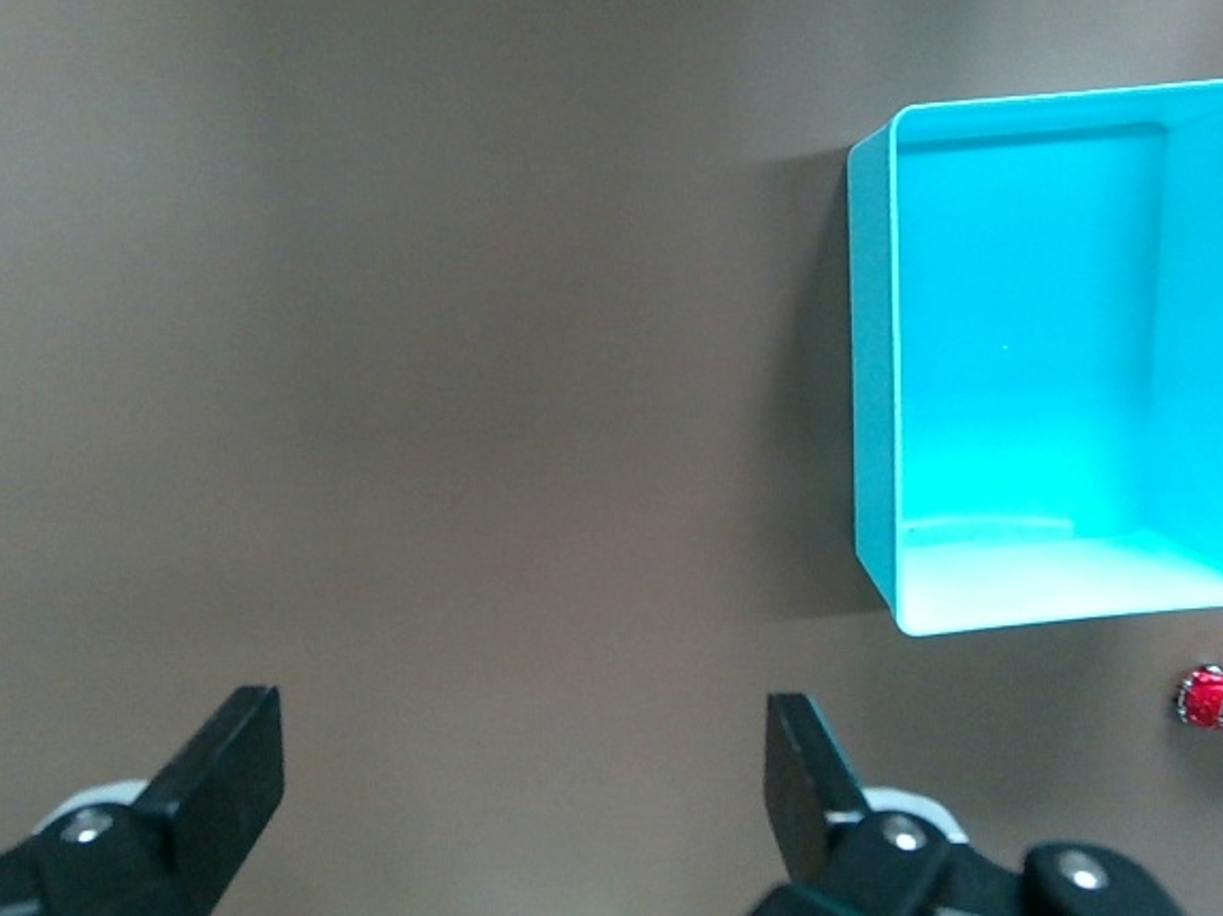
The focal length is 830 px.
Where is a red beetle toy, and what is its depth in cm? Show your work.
Location: (1221, 699)
Edge pixels: (1217, 728), (1222, 666)
Size in pixels = √((1222 - 1217)² + (728 - 666)²) = 62 px
Actual size ≈ 4.7 cm
Distance = focal length × actual size / size in pixels = 830 × 4.7 / 62 = 62.9 cm
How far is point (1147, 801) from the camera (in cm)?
67.2
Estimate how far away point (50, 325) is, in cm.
55.9
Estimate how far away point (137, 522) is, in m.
0.589
